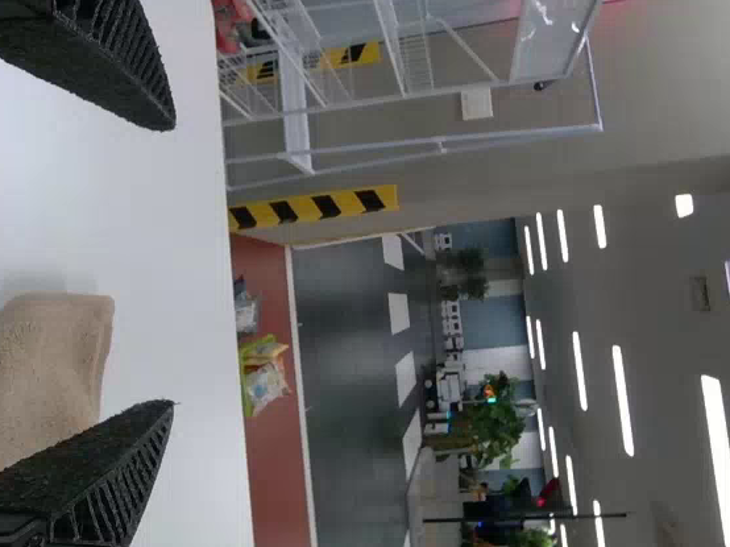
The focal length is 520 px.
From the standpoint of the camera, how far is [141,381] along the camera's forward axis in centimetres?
39.5

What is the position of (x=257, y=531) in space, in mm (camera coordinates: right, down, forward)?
(-480, 1160, 2346)

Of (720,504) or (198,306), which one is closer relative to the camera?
(198,306)

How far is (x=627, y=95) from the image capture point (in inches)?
76.23

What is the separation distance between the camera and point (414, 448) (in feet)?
24.31

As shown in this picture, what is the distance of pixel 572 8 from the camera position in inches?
49.06

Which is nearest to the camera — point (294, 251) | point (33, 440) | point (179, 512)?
point (33, 440)

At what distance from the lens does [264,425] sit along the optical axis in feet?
8.37

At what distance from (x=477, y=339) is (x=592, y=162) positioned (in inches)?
359.24

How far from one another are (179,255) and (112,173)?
9.9 cm

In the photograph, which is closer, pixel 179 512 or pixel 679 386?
pixel 179 512

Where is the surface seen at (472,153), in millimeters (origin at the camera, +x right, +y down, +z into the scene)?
(432, -483, 2058)

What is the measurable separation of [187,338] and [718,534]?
15.668 ft

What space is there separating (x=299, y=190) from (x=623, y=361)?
16.558 ft

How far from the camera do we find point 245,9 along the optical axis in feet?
4.18

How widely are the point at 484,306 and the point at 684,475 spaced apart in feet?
21.21

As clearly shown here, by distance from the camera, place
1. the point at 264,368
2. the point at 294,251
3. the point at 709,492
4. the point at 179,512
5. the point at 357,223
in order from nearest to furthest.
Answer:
1. the point at 179,512
2. the point at 264,368
3. the point at 357,223
4. the point at 294,251
5. the point at 709,492

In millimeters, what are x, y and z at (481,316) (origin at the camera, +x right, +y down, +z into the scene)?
(2439, 906, 10759)

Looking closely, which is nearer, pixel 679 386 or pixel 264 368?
pixel 264 368

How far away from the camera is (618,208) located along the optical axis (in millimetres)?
5404

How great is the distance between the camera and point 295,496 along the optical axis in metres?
2.84

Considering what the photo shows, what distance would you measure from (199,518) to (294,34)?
1.89 m

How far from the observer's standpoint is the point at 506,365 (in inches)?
418.50
